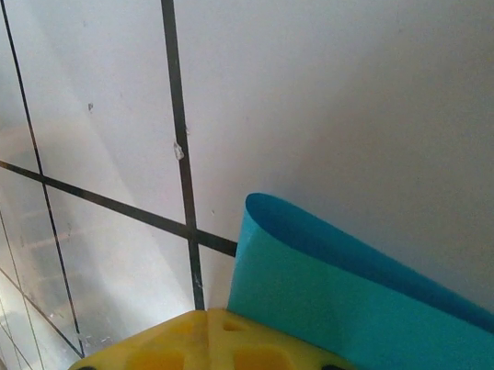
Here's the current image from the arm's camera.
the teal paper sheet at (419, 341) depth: 5.3 centimeters
